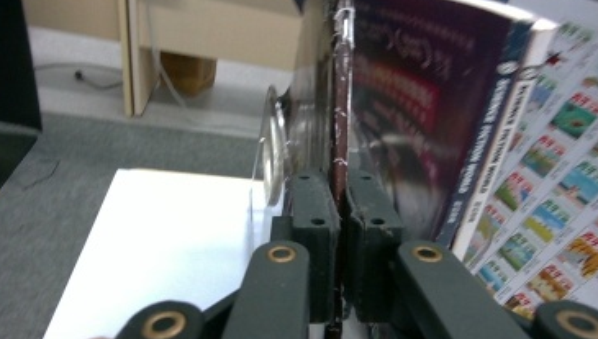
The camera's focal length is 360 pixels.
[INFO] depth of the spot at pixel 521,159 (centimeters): 28
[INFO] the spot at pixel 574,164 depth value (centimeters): 25
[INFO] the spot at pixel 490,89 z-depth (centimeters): 11
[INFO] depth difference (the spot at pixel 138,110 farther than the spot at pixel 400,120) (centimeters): 142
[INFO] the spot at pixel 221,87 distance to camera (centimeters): 203
